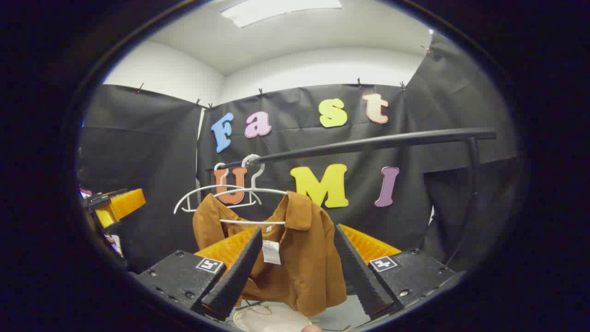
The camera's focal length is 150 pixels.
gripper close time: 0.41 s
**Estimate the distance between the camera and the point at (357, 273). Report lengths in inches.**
~2.7 inches

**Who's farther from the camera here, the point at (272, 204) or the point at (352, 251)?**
the point at (272, 204)

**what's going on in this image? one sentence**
A gripper with orange-yellow fingers is in front of a brown jacket on a white hanger, with a black rail and colorful letters on a black backdrop behind it.

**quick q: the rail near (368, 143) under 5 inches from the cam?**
no

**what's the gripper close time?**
0.41 s

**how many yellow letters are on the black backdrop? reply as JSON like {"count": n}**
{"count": 2}

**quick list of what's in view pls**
brown jacket, white hangers, black rail, colored letters, gripper jaws, black backdrop

